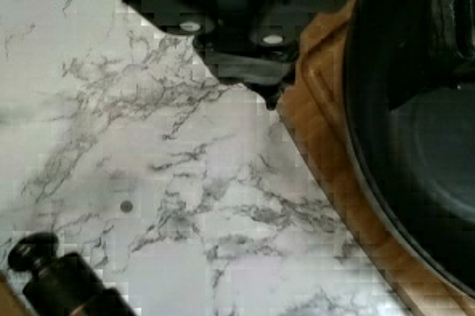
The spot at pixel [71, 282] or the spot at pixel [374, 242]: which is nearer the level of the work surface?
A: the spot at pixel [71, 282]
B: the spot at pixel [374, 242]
B
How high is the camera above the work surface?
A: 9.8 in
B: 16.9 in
A
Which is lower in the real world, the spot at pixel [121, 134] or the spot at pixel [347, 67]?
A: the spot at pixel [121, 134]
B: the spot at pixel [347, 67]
A
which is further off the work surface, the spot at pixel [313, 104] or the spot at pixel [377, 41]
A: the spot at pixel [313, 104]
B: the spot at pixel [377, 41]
B
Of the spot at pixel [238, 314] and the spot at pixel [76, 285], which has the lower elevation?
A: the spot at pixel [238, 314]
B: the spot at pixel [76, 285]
A
